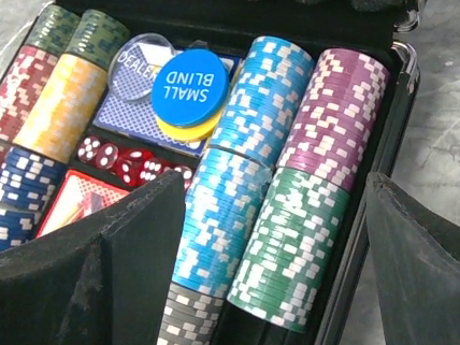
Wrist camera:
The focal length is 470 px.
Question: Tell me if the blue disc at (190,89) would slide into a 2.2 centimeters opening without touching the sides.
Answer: nope

